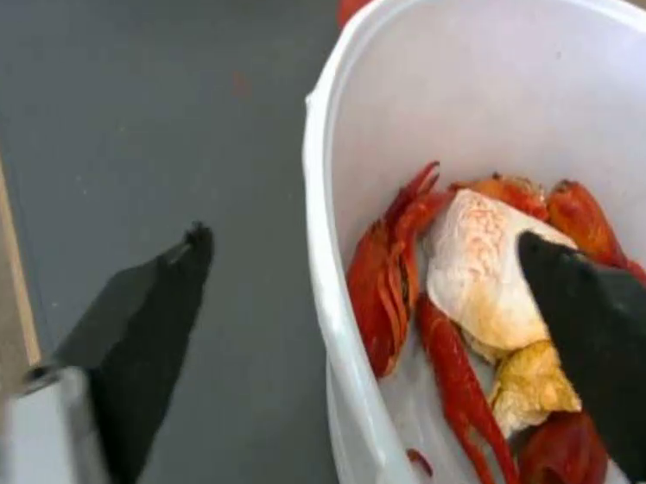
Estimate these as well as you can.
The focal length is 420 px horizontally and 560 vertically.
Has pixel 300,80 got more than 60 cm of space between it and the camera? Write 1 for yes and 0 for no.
0
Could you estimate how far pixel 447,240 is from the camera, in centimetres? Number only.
19
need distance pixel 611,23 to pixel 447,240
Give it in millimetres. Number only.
106
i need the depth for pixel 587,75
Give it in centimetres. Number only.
20
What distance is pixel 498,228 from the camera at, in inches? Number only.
7
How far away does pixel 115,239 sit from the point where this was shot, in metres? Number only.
0.23
